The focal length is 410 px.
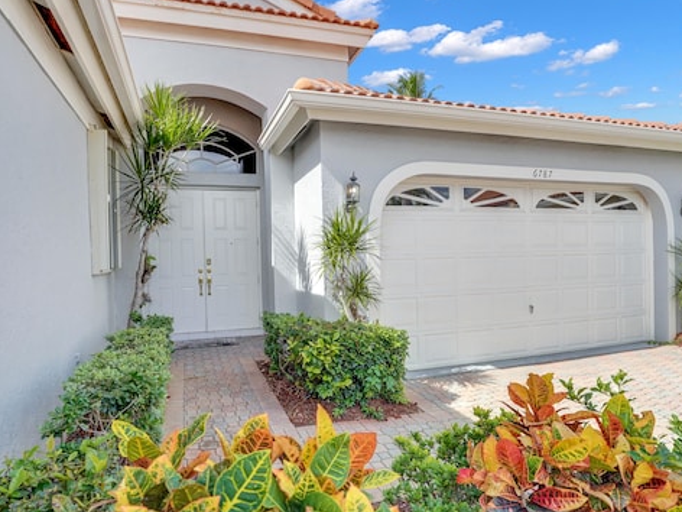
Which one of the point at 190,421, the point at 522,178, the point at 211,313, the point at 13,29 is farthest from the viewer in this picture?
the point at 211,313

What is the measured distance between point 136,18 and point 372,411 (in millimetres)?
7300

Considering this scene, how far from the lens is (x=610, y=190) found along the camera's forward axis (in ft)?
25.4

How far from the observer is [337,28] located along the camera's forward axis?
7.84 m

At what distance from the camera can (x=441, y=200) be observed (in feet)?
21.2

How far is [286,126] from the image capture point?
606 cm

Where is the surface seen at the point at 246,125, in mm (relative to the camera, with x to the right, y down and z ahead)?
(-2031, -2784, 8447)

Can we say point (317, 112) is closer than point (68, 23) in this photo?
No

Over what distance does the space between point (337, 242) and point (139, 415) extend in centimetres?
312

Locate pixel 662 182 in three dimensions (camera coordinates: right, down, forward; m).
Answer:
(5.80, -1.34, 7.86)

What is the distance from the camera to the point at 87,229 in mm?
4403

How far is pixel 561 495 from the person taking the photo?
5.42 feet

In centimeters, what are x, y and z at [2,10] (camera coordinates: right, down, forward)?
(-213, -154, 235)

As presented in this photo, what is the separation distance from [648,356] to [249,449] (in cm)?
786

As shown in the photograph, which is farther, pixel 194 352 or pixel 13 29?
pixel 194 352

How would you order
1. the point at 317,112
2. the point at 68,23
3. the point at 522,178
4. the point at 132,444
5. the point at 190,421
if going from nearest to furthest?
the point at 132,444 < the point at 68,23 < the point at 190,421 < the point at 317,112 < the point at 522,178

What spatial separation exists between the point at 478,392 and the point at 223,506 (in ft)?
16.3

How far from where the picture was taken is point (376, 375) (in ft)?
15.2

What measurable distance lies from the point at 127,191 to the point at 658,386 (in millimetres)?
8038

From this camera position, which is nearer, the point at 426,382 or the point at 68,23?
the point at 68,23

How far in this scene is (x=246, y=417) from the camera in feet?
14.6

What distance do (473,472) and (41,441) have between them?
3068mm

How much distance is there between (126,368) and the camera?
305 cm
